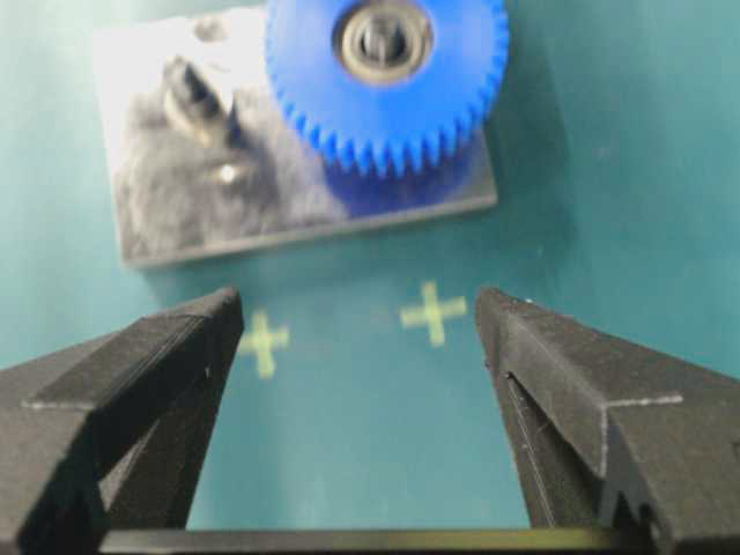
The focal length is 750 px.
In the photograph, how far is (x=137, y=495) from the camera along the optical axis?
0.390 ft

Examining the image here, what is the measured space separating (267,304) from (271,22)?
0.11 m

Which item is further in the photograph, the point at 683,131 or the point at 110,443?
the point at 683,131

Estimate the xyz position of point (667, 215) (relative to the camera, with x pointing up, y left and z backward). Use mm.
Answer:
(30, -125, -310)

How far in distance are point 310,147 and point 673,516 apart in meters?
0.24

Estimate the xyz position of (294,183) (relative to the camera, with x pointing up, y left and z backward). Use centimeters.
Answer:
(4.1, 2.8, -29.4)

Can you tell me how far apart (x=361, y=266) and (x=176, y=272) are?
0.08m

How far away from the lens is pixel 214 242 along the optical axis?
0.958 ft

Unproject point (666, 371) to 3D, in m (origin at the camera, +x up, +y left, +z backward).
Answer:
(-0.011, -0.040, -0.100)

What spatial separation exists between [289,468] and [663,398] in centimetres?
22.6

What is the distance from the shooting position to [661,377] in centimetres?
9.8

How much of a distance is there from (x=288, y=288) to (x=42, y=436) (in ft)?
0.75

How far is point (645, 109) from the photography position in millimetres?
318

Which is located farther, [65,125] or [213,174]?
[65,125]

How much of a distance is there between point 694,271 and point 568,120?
8.1 centimetres

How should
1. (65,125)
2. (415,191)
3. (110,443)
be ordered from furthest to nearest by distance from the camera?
(65,125), (415,191), (110,443)

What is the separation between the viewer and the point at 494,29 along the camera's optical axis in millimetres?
250

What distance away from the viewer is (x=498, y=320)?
141mm

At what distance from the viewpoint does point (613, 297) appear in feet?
1.00

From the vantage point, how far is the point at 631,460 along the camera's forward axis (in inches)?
3.30

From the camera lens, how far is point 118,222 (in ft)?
0.97

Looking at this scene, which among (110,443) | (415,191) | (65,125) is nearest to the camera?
(110,443)
